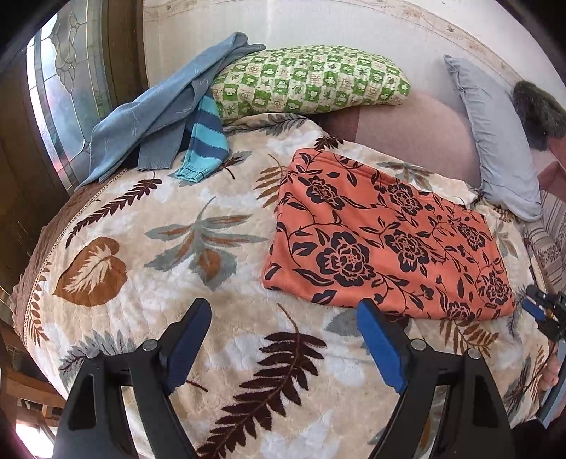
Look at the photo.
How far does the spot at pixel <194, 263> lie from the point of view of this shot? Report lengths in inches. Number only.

10

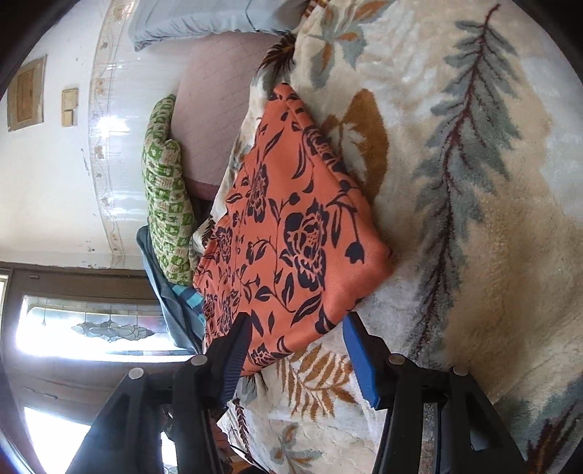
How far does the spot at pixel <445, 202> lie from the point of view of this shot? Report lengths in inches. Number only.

4

